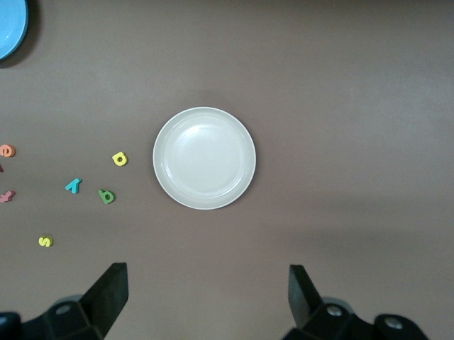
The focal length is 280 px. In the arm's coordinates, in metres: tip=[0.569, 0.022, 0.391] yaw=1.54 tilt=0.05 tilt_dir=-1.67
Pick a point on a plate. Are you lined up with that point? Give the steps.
Plate: at (203, 151)
Spot straight below the gripper: (231, 179)
Error right in the picture ≈ -0.054 m
Error up in the picture ≈ 0.054 m
Picture right, in the arm's axes = (cos(yaw), sin(yaw)) = (cos(1.54), sin(1.54)) = (0.031, 1.000)
Picture up, in the arm's axes = (-sin(yaw), cos(yaw)) = (-1.000, 0.031)
Move = error right * picture right + error up * picture up = -0.054 * (0.031, 1.000) + 0.054 * (-1.000, 0.031) = (-0.056, -0.052) m
Target = tip + move = (0.569, 0.022) + (-0.056, -0.052) = (0.513, -0.030) m
Distance to move = sqrt((-0.056)^2 + (-0.052)^2) = 0.076 m
Lined up (within 0.02 m)? 0.076 >= 0.02, so no
